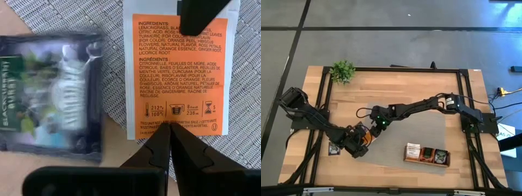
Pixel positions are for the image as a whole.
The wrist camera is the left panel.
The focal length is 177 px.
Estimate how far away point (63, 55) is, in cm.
10.1
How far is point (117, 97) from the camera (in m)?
0.102
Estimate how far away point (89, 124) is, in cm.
10.0
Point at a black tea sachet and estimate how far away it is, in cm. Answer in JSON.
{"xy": [43, 98], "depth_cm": 9.9}
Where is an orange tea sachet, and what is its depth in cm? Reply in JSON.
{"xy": [179, 76], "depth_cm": 10.5}
